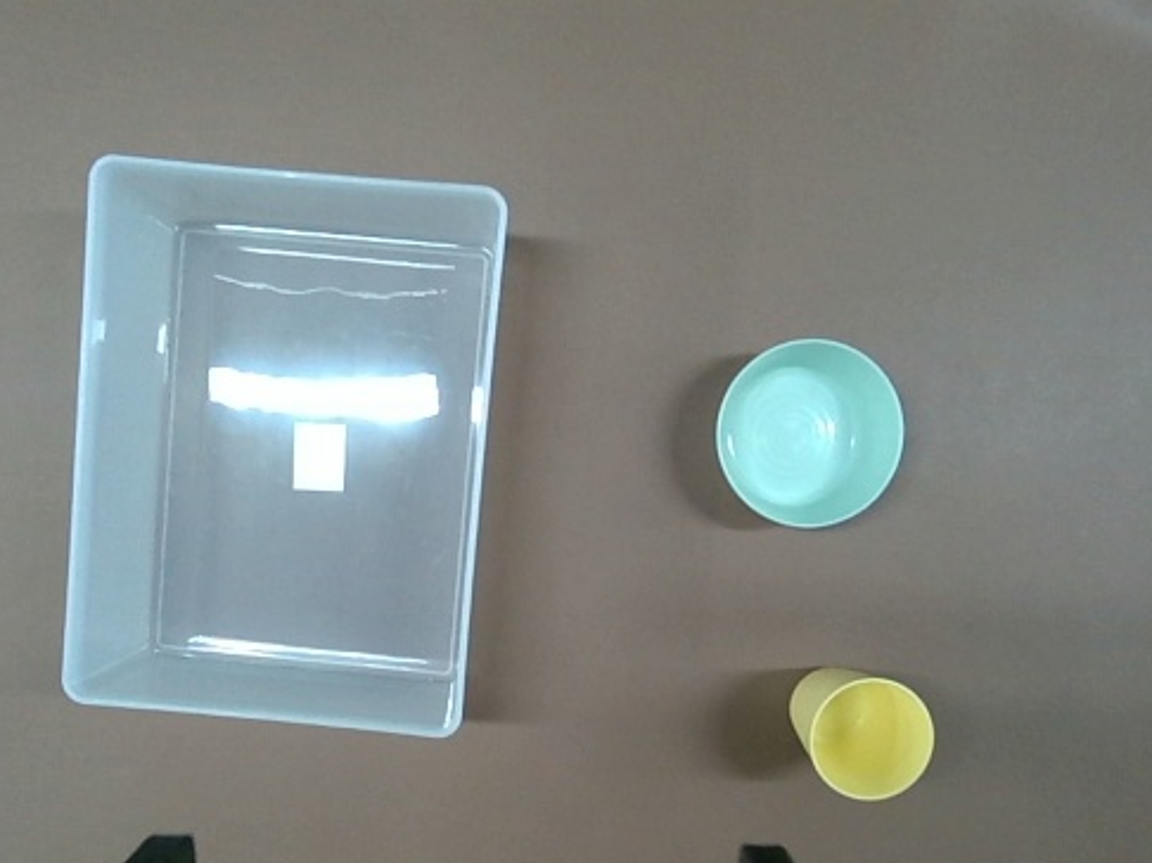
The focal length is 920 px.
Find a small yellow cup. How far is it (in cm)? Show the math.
Position in the image: (864, 729)
Edge pixels: (797, 734), (932, 734)
Size in pixels = 932 - 797 = 135 px
Real size ≈ 8.3 cm
Distance = focal length × real size / size in pixels = 920 × 8.3 / 135 = 56.6 cm
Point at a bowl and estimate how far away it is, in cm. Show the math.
Position in the image: (811, 413)
Edge pixels: (809, 340), (809, 527)
Size in pixels = 527 - 340 = 187 px
Real size ≈ 12.3 cm
Distance = focal length × real size / size in pixels = 920 × 12.3 / 187 = 60.5 cm
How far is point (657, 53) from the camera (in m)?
0.611
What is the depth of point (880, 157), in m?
0.614
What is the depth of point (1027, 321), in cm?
62.1
